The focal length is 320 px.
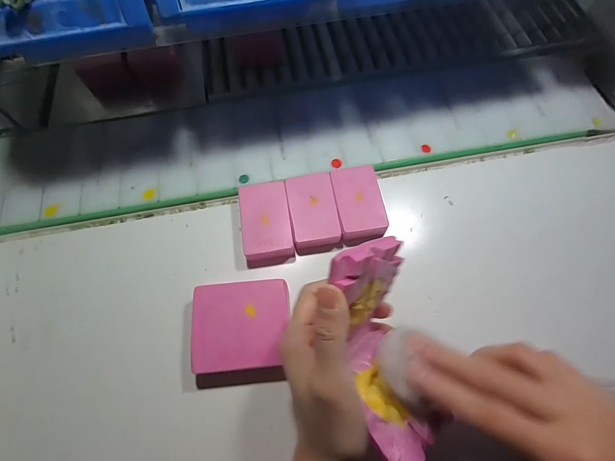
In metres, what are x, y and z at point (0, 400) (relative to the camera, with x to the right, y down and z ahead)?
(-0.242, 0.134, 0.252)

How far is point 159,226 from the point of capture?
31.2 centimetres

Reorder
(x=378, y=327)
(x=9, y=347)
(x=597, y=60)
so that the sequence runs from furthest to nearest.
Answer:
(x=597, y=60) > (x=9, y=347) > (x=378, y=327)

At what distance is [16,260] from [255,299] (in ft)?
0.767

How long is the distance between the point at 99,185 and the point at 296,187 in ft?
0.657

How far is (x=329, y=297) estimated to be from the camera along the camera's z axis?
0.170 meters

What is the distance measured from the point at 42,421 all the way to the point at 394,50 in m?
0.513

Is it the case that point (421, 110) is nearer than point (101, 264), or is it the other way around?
point (101, 264)

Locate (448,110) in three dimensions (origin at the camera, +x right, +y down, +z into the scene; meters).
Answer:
(0.155, -0.131, 0.351)

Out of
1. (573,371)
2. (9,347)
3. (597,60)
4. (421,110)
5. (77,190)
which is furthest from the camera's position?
(597,60)

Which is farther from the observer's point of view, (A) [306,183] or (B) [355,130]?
(B) [355,130]

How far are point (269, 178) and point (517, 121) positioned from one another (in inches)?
10.79

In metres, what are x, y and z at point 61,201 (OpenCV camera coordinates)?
(-0.243, -0.029, 0.315)

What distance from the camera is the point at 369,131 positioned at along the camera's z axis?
34.3cm

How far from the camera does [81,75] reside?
0.356 metres

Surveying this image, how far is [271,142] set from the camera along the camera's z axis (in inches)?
13.36

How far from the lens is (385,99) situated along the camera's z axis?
36.4cm

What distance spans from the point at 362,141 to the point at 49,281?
328mm

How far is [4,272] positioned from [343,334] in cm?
32.4

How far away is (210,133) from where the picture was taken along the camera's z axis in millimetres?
342

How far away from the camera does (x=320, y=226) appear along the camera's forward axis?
11.44 inches

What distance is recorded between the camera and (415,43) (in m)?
0.406

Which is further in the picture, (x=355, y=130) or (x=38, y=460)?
(x=355, y=130)
